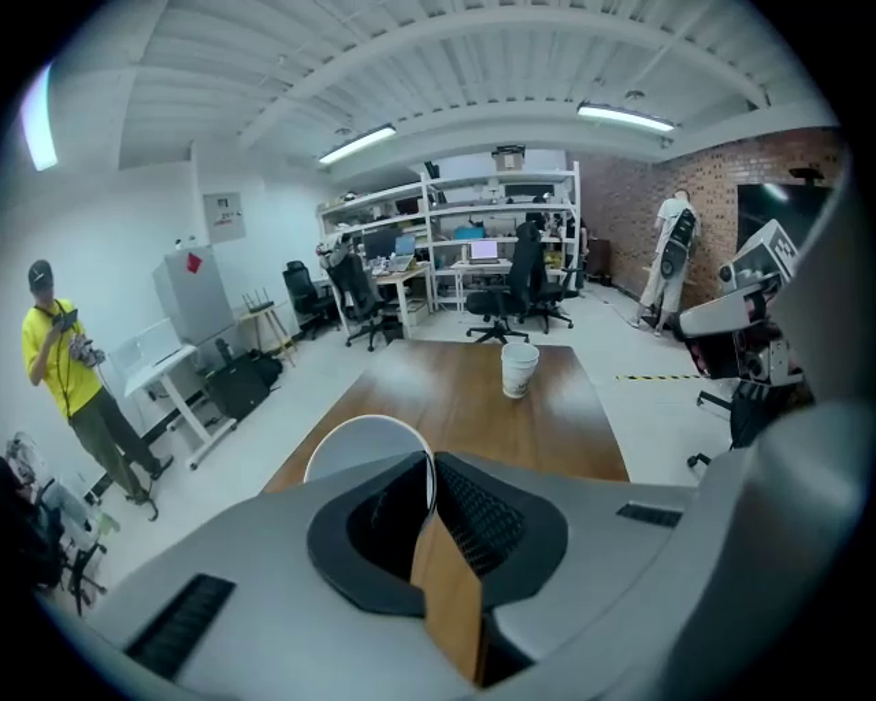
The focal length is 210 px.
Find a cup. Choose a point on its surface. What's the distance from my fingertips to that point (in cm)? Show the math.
Where the fingertips would meet: pixel (447, 439), depth ~ 11.0 cm
Cup: pixel (515, 384), depth ~ 41.4 cm
Forward = object depth - fingertip depth = 41.4 - 11.0 = 30.4 cm
Right of the fingertips ~ 16.4 cm
Down from the fingertips ~ 3.0 cm
Straight-line distance = sqrt(forward**2 + right**2 + down**2) = sqrt(30.4**2 + 16.4**2 + 3.0**2) = 34.7 cm
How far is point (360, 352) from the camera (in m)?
2.281
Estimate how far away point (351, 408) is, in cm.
44.9
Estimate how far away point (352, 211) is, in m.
3.291
